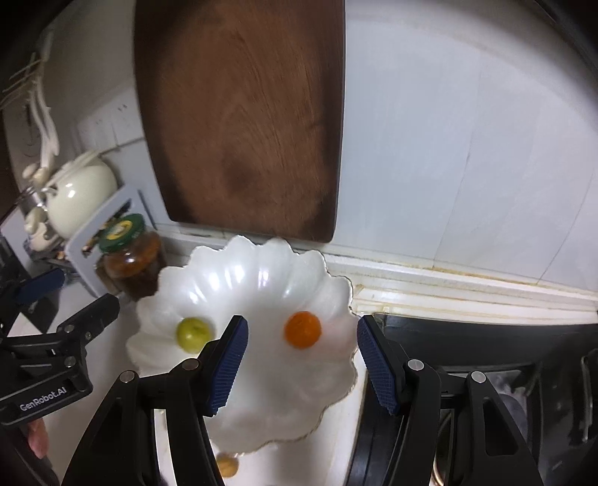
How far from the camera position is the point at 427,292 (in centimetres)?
32.7

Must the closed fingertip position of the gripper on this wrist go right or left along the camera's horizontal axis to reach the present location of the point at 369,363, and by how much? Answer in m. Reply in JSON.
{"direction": "right", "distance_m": 0.030}

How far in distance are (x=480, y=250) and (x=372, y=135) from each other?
0.229 meters

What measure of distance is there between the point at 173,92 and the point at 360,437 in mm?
449

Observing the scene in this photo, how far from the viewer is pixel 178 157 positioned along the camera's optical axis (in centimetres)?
25.2

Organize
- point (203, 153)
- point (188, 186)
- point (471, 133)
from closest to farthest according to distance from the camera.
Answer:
point (471, 133)
point (203, 153)
point (188, 186)

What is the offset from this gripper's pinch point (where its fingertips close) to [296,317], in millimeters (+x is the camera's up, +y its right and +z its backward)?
(-36, -8, -140)

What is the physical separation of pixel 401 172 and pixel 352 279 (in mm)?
179

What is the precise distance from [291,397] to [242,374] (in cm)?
6.8

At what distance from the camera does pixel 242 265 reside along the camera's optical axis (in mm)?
341

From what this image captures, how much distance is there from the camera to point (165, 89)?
185mm

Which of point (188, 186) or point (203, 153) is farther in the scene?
point (188, 186)

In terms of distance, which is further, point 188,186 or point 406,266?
point 406,266

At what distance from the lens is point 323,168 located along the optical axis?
0.221m

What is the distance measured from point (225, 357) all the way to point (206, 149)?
0.242 metres

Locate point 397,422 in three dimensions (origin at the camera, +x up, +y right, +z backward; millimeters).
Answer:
(-190, 109, -198)

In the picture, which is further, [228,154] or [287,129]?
[228,154]

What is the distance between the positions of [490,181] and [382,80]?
0.172 meters

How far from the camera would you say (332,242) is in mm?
330

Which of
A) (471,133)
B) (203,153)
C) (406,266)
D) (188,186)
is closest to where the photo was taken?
(471,133)

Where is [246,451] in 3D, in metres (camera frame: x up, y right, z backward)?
(-0.164, -0.047, -0.140)

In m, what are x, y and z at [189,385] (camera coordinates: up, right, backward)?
(-0.043, -0.038, -0.062)

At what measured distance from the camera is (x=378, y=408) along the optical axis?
0.215 meters

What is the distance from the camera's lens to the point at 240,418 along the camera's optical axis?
0.666ft

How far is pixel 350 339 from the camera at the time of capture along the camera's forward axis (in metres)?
0.234

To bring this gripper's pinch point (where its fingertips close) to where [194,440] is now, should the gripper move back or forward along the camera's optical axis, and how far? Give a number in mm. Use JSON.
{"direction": "back", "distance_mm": 88}

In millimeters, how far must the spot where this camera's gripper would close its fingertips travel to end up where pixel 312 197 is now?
156
